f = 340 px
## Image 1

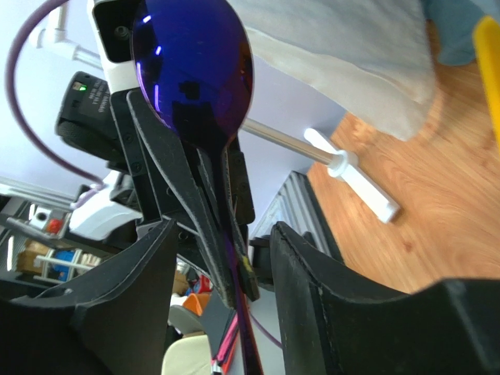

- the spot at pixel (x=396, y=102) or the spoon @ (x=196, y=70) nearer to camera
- The spoon @ (x=196, y=70)
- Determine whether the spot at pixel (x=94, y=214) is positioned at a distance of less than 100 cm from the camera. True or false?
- True
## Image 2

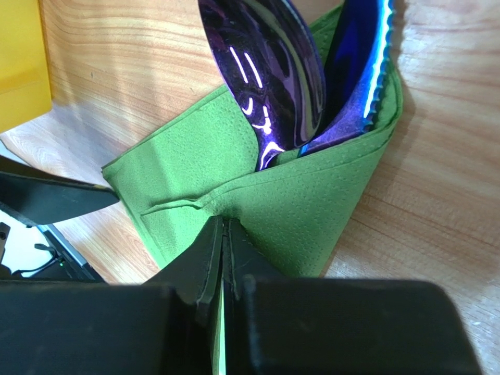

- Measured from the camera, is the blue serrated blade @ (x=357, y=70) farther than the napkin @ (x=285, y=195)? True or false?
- False
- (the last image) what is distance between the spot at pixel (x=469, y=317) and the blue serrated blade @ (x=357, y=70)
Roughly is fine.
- ~7 cm
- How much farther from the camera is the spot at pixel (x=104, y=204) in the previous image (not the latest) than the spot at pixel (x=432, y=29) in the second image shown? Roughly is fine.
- 33 cm
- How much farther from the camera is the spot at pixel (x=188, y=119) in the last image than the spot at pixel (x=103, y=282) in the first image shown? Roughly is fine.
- 6 cm
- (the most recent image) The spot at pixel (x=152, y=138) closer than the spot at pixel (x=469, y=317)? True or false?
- False
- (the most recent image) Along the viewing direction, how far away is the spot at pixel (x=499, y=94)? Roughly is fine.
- ~7 cm
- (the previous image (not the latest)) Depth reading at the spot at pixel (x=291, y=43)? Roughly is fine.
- ~40 cm
